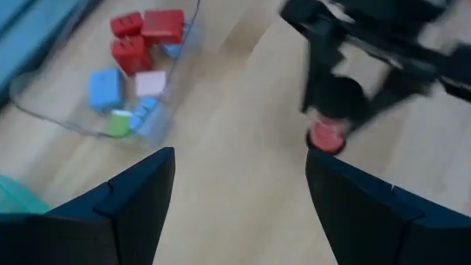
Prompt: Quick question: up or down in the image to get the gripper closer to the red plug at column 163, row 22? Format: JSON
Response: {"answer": "up"}

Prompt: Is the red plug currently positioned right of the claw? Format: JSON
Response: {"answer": false}

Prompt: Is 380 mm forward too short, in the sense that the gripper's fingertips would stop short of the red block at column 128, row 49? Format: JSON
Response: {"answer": false}

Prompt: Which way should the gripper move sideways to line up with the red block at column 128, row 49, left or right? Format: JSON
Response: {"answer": "left"}

